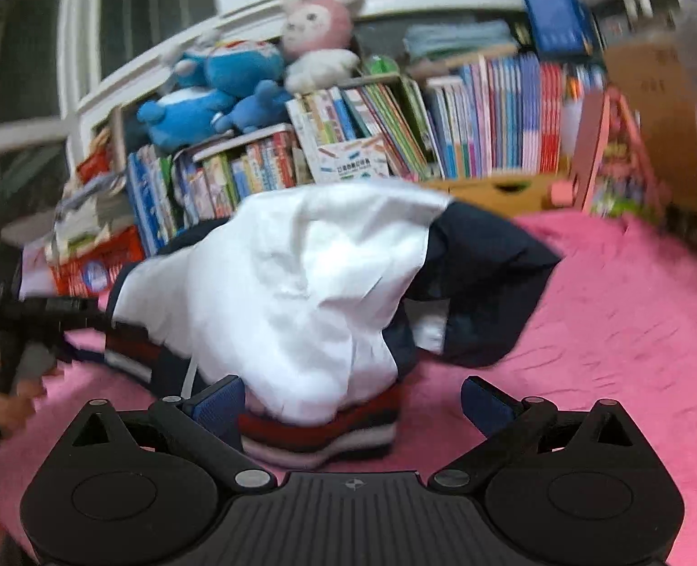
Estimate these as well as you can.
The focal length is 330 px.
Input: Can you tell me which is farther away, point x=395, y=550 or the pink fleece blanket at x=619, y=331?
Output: the pink fleece blanket at x=619, y=331
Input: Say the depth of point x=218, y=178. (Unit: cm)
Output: approx. 60.5 cm
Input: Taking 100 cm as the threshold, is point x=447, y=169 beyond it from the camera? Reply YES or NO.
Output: NO
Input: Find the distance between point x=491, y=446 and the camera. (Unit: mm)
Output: approx. 65 mm
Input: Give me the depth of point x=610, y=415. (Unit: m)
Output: approx. 0.067 m
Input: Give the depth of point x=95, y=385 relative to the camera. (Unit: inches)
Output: approx. 11.1 in
